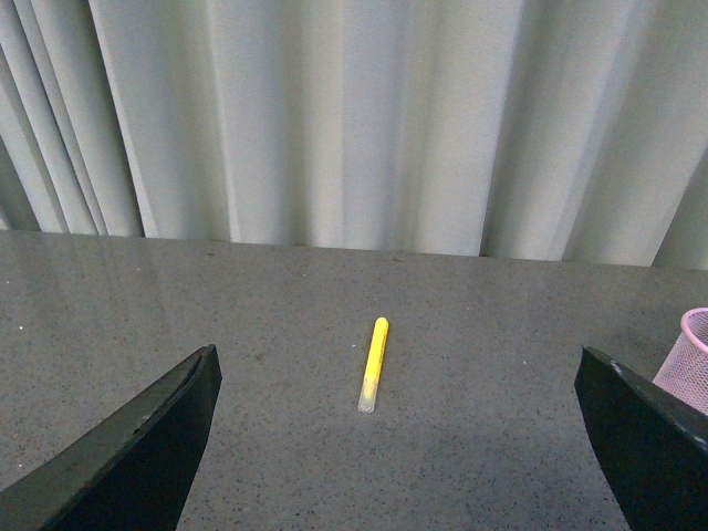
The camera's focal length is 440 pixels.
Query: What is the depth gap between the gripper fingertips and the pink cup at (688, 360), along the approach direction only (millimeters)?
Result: About 226 millimeters.
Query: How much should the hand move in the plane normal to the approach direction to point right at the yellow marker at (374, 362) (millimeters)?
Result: Right 13 millimeters / down 244 millimeters.
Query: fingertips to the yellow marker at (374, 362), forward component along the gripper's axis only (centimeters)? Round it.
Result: About 28 centimeters.
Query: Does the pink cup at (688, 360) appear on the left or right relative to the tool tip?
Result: Right.
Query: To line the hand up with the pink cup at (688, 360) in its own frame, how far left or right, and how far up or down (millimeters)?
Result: Right 296 millimeters / down 199 millimeters.
